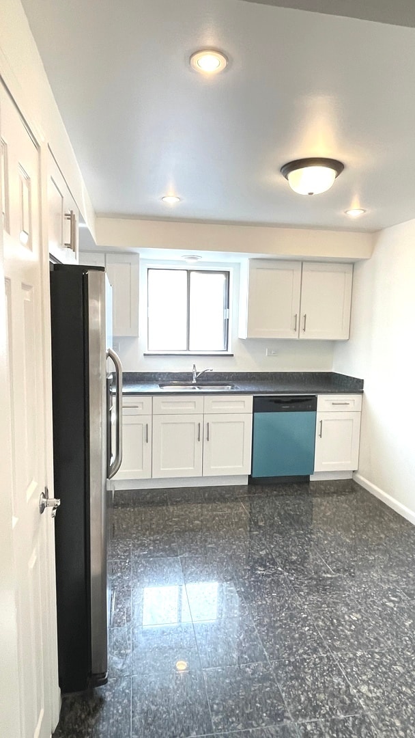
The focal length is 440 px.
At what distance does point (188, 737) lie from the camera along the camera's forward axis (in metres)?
1.58

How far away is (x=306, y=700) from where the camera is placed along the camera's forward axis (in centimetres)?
175

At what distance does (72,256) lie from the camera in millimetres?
2213

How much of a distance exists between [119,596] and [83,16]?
2.52 metres

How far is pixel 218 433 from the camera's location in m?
3.94

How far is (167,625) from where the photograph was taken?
2.17 metres

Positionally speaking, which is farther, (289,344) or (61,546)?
(289,344)

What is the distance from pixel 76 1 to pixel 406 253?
3016 millimetres

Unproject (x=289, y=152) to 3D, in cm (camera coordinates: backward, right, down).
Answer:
(-217, 40, -107)

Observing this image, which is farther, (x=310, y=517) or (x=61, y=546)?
(x=310, y=517)

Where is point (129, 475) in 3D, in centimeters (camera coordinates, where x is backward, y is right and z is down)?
(-381, -68, 92)

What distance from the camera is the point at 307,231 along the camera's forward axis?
388cm

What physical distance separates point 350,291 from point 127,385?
7.75 ft

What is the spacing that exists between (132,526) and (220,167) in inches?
97.3

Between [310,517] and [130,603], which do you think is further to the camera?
[310,517]

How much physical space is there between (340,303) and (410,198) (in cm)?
150

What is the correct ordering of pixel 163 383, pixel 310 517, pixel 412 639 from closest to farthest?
1. pixel 412 639
2. pixel 310 517
3. pixel 163 383

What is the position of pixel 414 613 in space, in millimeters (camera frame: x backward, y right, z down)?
(-2305, 1090, 1287)

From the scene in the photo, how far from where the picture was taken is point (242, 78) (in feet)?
4.99

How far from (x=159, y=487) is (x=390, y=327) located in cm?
245

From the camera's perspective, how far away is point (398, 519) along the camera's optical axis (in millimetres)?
3424

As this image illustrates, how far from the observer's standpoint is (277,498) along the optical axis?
12.5 ft

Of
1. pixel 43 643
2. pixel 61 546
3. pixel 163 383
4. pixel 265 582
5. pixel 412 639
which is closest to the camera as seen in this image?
pixel 43 643
